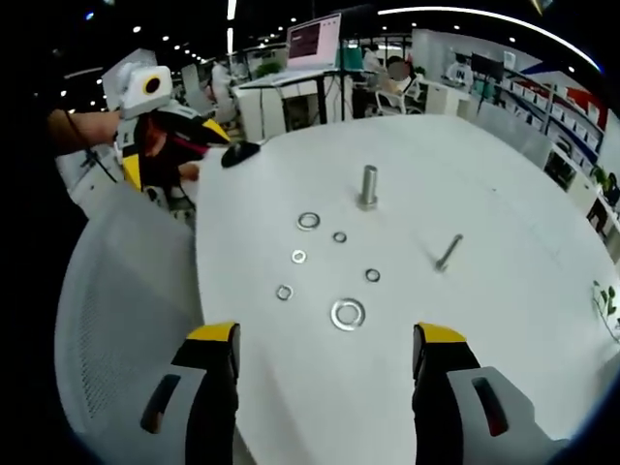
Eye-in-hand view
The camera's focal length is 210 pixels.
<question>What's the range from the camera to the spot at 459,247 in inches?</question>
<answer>10</answer>
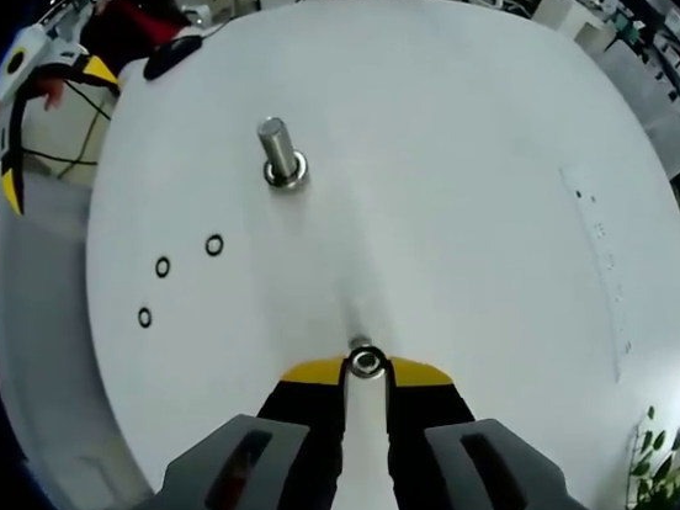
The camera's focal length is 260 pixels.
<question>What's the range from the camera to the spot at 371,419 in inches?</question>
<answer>7</answer>
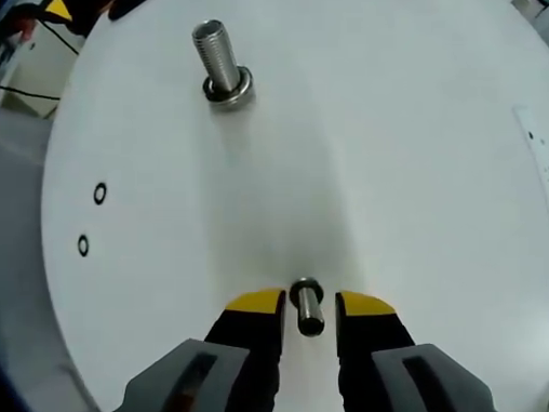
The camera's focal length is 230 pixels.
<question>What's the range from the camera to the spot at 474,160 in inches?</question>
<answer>5</answer>
